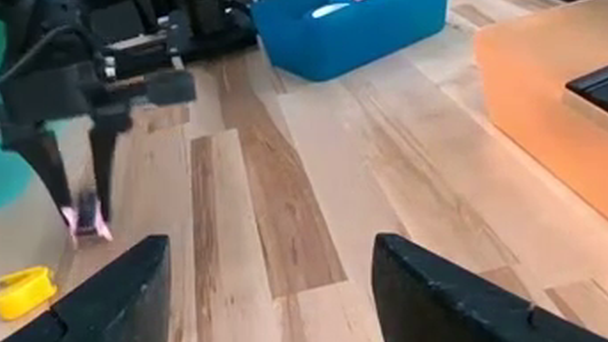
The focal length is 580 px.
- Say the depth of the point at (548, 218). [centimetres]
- 34.6 centimetres.
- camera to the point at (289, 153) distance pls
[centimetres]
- 46.7 centimetres.
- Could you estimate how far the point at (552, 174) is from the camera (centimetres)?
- 38.2 centimetres.
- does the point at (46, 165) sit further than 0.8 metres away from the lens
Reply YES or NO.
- NO.
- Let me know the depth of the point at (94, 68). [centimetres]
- 32.3 centimetres.
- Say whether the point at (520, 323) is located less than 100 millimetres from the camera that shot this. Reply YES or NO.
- YES.
